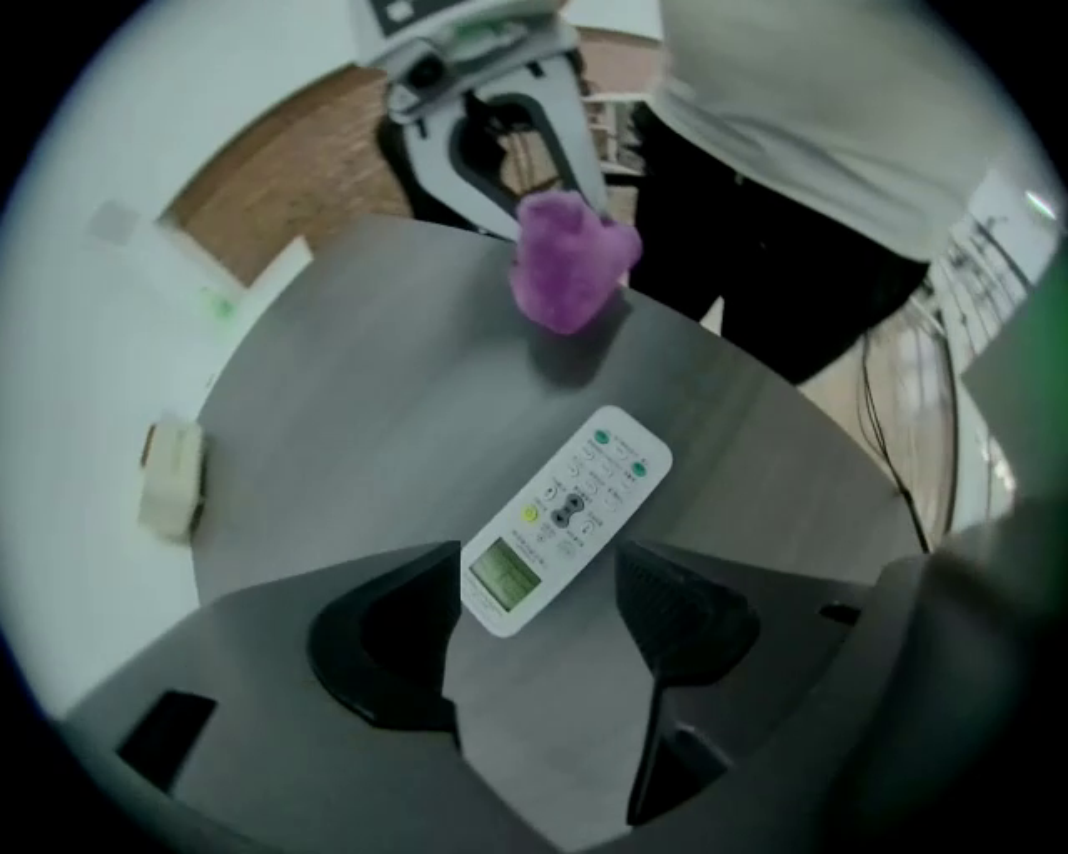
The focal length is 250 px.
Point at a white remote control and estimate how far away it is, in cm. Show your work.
Pixel: (518, 564)
Edge pixels: (526, 488), (594, 554)
Size in the image = √((594 - 526)² + (554 - 488)²) = 95 px
Actual size ≈ 4.8 cm
Distance from the camera = focal length · actual size / size in the image = 250 · 4.8 / 95 = 12.6 cm
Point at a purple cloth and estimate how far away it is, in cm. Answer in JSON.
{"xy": [573, 259], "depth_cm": 9.9}
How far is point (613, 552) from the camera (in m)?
0.124
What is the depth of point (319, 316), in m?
0.303
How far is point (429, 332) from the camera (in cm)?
21.7
